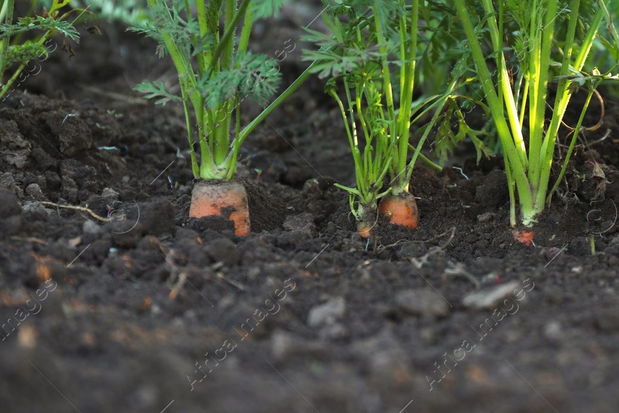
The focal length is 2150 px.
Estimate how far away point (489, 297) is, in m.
1.42
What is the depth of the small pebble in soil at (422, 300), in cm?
141.0
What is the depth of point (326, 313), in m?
1.40
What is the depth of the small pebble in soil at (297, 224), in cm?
156.9
